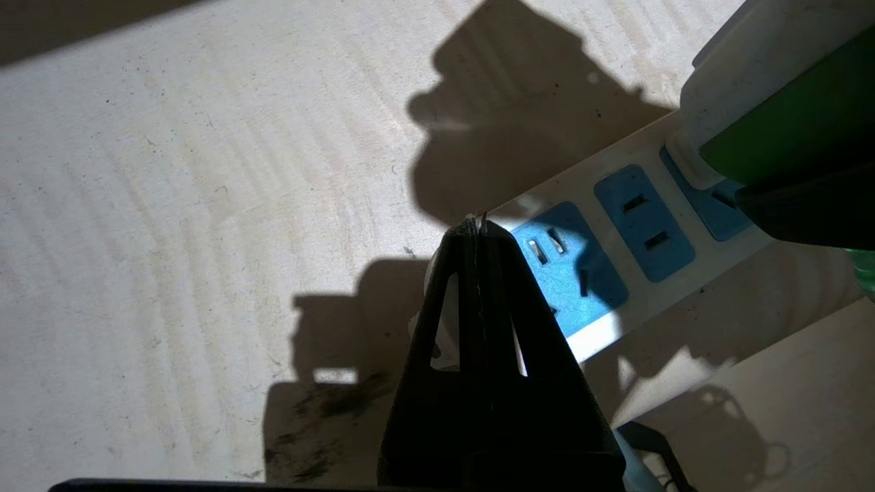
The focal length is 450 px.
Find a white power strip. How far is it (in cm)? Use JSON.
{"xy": [569, 186], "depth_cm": 13.8}
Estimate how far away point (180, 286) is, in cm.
15.1
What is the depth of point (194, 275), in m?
0.15
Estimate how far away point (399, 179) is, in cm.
16.5
